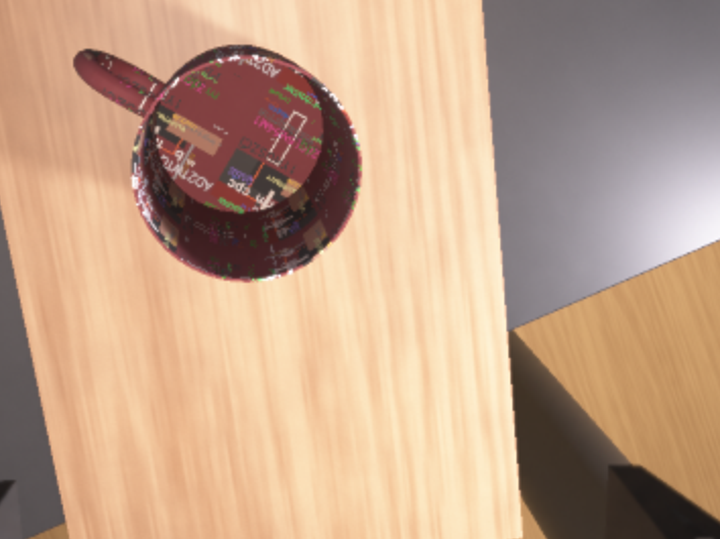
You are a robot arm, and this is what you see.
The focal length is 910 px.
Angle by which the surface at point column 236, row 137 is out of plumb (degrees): 90
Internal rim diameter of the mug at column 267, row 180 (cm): 8.9
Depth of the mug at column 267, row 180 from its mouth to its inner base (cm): 10.8
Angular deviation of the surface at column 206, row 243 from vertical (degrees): 1
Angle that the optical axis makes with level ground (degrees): 71
